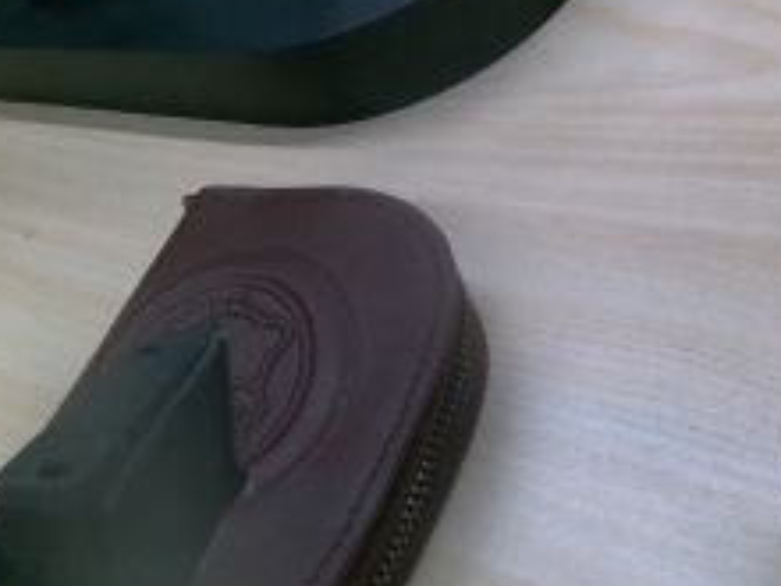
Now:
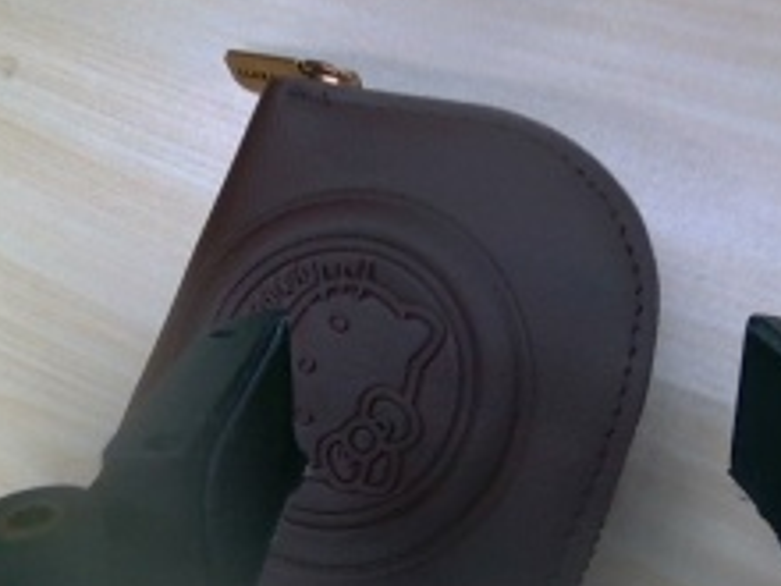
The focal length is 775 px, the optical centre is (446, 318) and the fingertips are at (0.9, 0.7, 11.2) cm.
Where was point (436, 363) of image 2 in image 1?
[283, 358]
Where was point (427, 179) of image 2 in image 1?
[296, 234]
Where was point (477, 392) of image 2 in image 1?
[311, 376]
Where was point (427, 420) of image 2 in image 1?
[271, 401]
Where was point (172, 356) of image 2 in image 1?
[83, 386]
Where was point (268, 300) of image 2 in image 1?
[164, 328]
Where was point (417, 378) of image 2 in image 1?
[267, 370]
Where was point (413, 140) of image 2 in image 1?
[290, 212]
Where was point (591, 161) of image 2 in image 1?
[417, 212]
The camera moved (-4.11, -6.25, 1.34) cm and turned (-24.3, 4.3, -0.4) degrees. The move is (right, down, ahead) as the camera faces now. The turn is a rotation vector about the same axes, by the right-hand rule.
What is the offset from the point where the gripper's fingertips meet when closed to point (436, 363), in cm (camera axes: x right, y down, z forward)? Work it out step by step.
Match in image 1: (283, 358)
Lens distortion: small
With the camera's turn undone = (283, 358) rotated by (24.3, -4.3, 0.4) degrees = (207, 11)
Shift in y = 11 − 363 = -352 px
Pixels from centre = 11 − 318 = -307 px
Depth = (focal length × move down − pixels from centre × move ahead) ÷ shift = (775 × (-6.25) − (-307) × 1.34) ÷ (-352) = (-4843.75 − (-411.38)) ÷ (-352) = -4432.37 ÷ (-352) = 12.6 cm
Right of the camera = (x − centre x) × depth ÷ focal length = (436 − 446) × 12.6 ÷ 775 = -0.2 cm
Down from the camera = (y − centre y) × depth ÷ focal length = (363 − 318) × 12.6 ÷ 775 = 0.7 cm
From the fingertips = (right, down, depth) − fingertips = (-0.2, 0.7, 12.6) − (0.9, 0.7, 11.2) = (-1.1, 0.0, 1.4) cm
Would the fingertips close on that exact spot? maybe
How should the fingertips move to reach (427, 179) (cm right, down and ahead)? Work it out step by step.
Match in image 1: (296, 234)
Lens distortion: small
With the camera's turn undone = (296, 234) rotated by (24.3, -4.3, 0.4) degrees = (207, -146)
Shift in y = -146 − 179 = -325 px
Pixels from centre = -146 − 318 = -464 px
Depth = (focal length × move down − pixels from centre × move ahead) ÷ shift = (775 × (-6.25) − (-464) × 1.34) ÷ (-325) = (-4843.75 − (-621.76)) ÷ (-325) = -4221.99 ÷ (-325) = 13.0 cm
Right of the camera = (x − centre x) × depth ÷ focal length = (427 − 446) × 13.0 ÷ 775 = -0.3 cm
Down from the camera = (y − centre y) × depth ÷ focal length = (179 − 318) × 13.0 ÷ 775 = -2.3 cm
From the fingertips = (right, down, depth) − fingertips = (-0.3, -2.3, 13.0) − (0.9, 0.7, 11.2) = (-1.2, -3.0, 1.8) cm
Would the fingertips close on that exact spot? no
